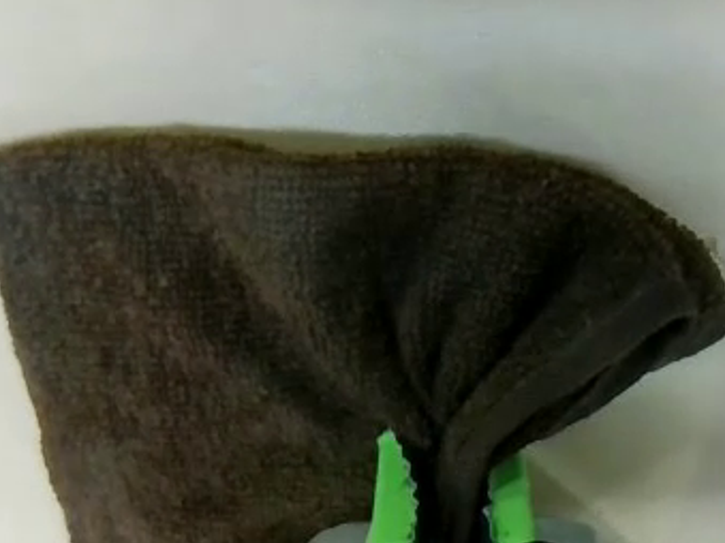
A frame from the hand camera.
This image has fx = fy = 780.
Input: Can you tell how far the point at [364, 477] is from the camera?
[a] 52 cm
[b] 14 cm
[c] 27 cm
Output: b
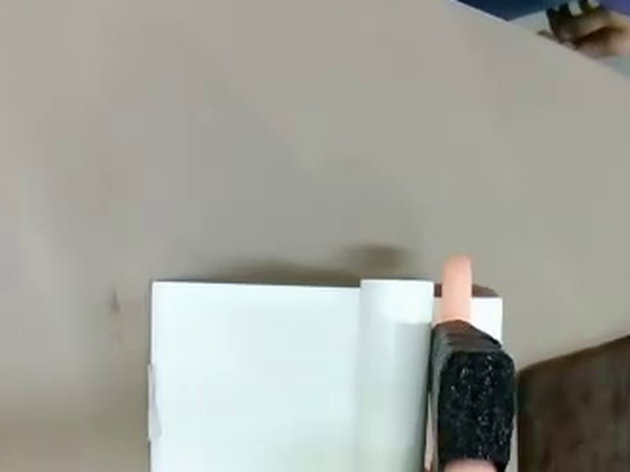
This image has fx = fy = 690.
Input: Can you tell how far the point at [40, 276] is from the camera?
[a] 44 cm
[b] 76 cm
[c] 25 cm
[d] 132 cm
Output: c
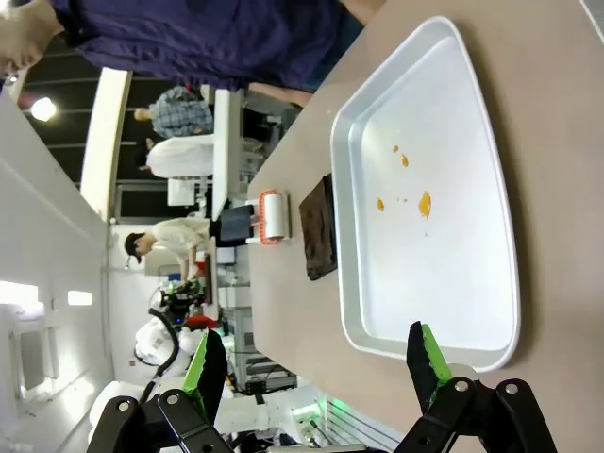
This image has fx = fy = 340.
Input: Can you tell how far the point at [118, 302] is from the camera?
[a] 713 cm
[b] 1132 cm
[c] 449 cm
[d] 1797 cm
Output: c
